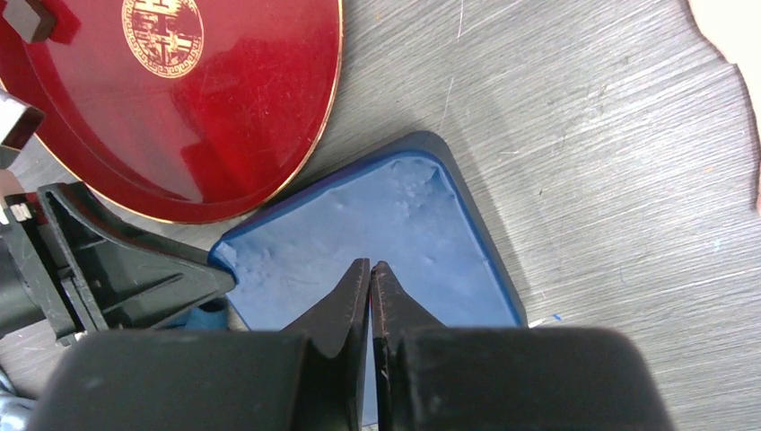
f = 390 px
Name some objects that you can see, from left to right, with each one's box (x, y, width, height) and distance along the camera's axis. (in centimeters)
1. red round tray: [0, 0, 342, 224], 31.2 cm
2. blue rectangular box: [209, 132, 317, 198], 24.3 cm

